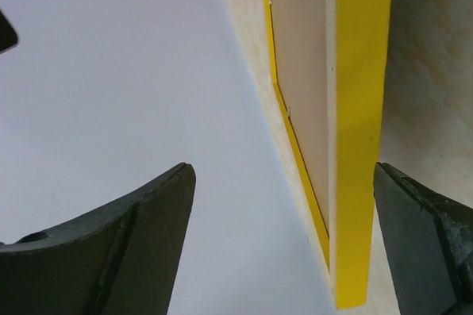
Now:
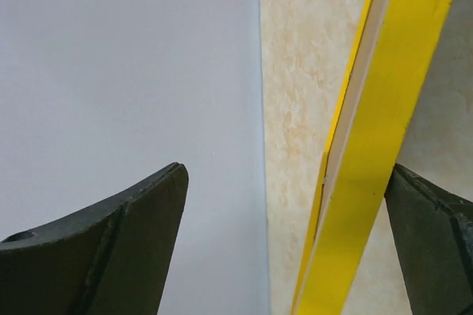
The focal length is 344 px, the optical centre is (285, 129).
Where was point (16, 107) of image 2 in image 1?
[50, 198]
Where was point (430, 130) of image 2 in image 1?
hidden
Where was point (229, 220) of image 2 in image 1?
[271, 245]
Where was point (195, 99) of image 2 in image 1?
[201, 140]
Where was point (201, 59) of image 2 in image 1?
[195, 102]
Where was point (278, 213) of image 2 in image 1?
[310, 226]
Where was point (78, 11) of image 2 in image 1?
[76, 101]
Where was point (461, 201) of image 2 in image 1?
on the gripper
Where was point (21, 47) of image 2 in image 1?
[41, 147]
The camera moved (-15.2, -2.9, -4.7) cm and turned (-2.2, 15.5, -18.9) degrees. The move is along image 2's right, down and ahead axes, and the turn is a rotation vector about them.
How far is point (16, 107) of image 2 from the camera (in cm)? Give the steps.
Same point in image 1: (50, 198)
Lens distortion: small
With the camera's turn undone = (50, 198) rotated by (2.2, -15.5, 18.9) degrees = (-132, 82)
Parallax in x = -132 - 16 = -148 px
Pixels from centre = -132 - 285 = -417 px
Depth = (focal length * move right - pixels from centre * move ahead) / parallax = (344 * (-15.2) - (-417) * (-4.7)) / (-148) = (-5228.8 - 1959.9) / (-148) = -7188.7 / (-148) = 48.6 cm
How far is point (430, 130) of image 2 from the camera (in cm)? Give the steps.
Same point in image 1: hidden, so can't triangulate
Estimated depth ≈ 36.4 cm
